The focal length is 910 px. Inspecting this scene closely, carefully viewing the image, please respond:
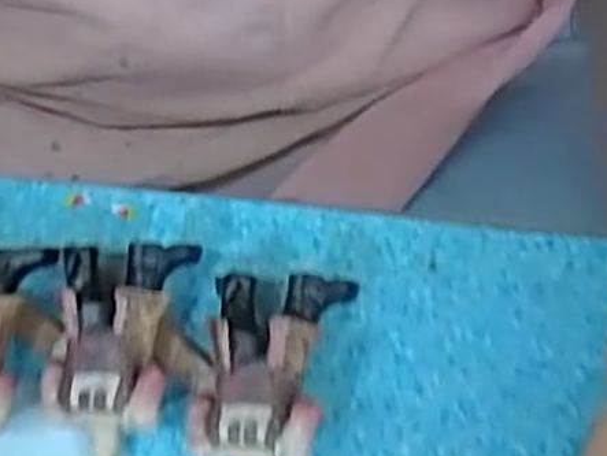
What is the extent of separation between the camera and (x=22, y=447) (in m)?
0.25

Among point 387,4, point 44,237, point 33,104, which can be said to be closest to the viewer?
point 44,237

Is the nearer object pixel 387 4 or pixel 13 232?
pixel 13 232

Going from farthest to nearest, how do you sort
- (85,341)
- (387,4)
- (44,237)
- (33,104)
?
1. (33,104)
2. (387,4)
3. (44,237)
4. (85,341)

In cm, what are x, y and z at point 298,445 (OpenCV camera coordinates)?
(-0.1, 5.1, 22.3)

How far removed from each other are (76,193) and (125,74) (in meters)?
0.12

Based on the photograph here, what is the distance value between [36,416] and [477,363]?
11.8 cm

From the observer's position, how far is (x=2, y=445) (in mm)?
251

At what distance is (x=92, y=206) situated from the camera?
27.4 cm

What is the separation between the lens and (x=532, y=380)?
9.58 inches

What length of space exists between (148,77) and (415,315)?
18.5 cm

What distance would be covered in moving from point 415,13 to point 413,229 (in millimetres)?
161

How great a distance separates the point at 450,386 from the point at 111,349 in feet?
0.29

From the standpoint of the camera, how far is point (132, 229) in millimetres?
271

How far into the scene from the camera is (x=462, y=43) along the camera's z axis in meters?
0.40

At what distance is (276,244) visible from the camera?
26.4 cm

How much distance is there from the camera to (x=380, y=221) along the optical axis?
262 millimetres

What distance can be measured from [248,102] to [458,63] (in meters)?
0.10

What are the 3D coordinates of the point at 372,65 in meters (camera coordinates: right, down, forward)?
(0.030, -0.071, 0.394)

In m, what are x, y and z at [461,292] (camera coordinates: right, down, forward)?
(0.044, 0.018, 0.253)

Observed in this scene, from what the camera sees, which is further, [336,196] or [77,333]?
[336,196]

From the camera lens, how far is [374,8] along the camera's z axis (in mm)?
386

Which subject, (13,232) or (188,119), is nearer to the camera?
(13,232)
